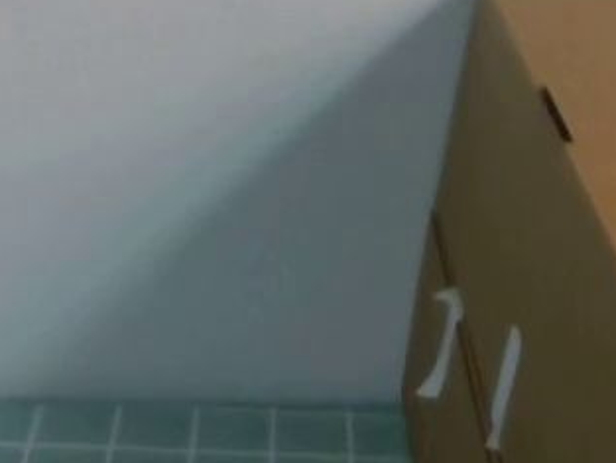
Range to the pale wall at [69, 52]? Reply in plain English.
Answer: It's 23.6in away.
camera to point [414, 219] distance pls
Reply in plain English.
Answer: It's about 26.1in away.
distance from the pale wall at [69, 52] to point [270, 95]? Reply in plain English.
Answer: Approximately 4.0in.
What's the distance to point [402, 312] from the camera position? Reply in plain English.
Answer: Looks like 27.6in.
